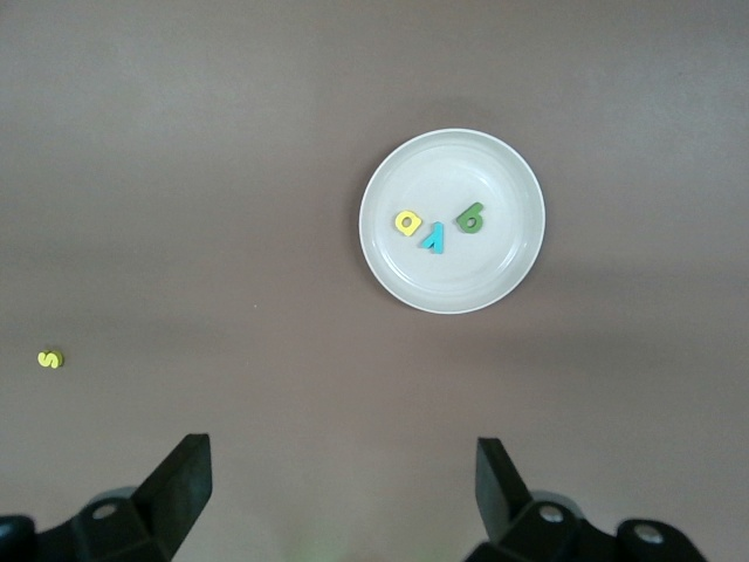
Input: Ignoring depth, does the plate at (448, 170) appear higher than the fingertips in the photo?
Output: yes
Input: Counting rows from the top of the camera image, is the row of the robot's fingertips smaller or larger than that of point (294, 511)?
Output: smaller
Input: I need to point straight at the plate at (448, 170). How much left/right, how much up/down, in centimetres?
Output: right: 9.1 cm, up: 14.2 cm
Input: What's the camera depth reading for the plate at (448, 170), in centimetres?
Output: approximately 48.6 cm
